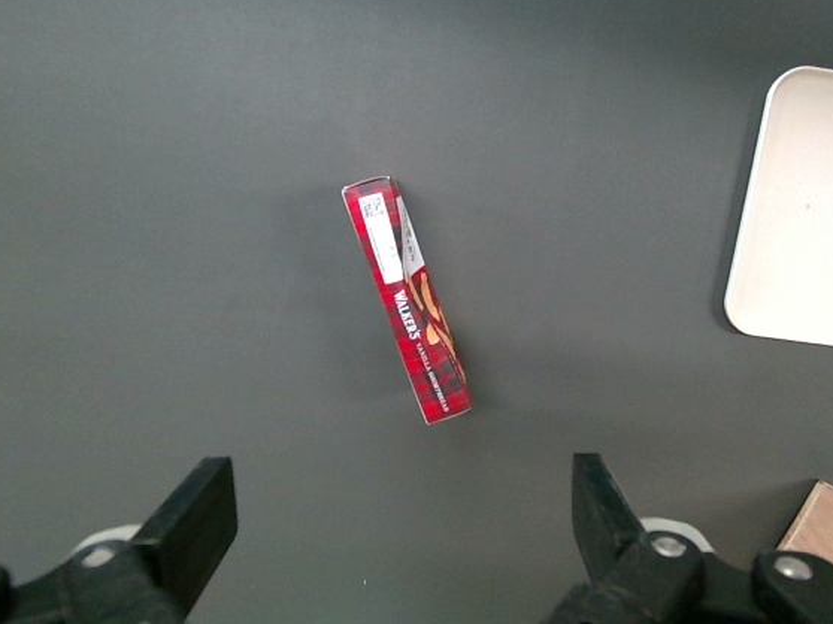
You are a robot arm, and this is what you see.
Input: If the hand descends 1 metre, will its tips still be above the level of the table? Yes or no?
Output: no
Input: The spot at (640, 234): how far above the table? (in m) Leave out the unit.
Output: 0.000
